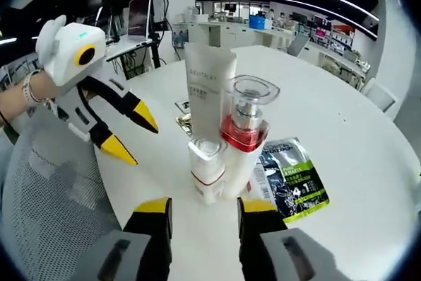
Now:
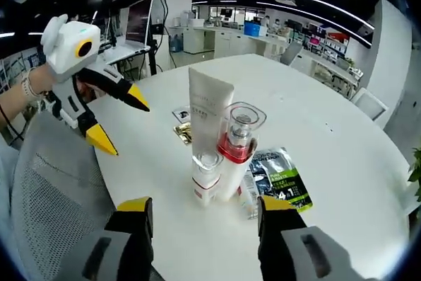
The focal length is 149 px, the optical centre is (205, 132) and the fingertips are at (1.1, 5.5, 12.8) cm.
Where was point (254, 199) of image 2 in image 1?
[266, 196]
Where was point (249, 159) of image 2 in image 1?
[259, 148]
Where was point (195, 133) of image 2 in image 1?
[194, 118]
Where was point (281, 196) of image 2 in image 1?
[296, 192]
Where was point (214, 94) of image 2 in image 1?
[214, 68]
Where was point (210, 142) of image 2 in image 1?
[212, 127]
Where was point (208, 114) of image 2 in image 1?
[207, 92]
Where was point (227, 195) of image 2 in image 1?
[234, 191]
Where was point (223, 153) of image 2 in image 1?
[227, 139]
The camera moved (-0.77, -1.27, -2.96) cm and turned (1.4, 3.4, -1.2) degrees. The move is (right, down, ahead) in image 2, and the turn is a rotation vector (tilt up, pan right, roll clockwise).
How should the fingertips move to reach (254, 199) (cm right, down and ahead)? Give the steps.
Match in image 1: (266, 196)
Lens distortion: too large to triangulate
Estimated depth ≈ 20.6 cm
Right of the camera ≈ 7.5 cm
Down from the camera ≈ 10.4 cm
From the fingertips = (right, down, depth) - fingertips = (7.5, 10.4, 20.6) - (1.1, 5.5, 12.8) = (6.4, 4.9, 7.8) cm
Between the fingers? no
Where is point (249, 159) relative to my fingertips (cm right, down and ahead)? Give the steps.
Match in image 1: (259, 148)
Lens distortion: small
Corrected for the turn = (259, 148) rotated by (-1.4, -3.4, 1.2) degrees = (249, 152)
Disparity in y = 152 - 159 = -7 px, too small to triangulate
Estimated depth ≈ 16.1 cm
Right of the camera ≈ 4.9 cm
Down from the camera ≈ 3.1 cm
From the fingertips = (right, down, depth) - fingertips = (4.9, 3.1, 16.1) - (1.1, 5.5, 12.8) = (3.8, -2.4, 3.3) cm
Between the fingers? no
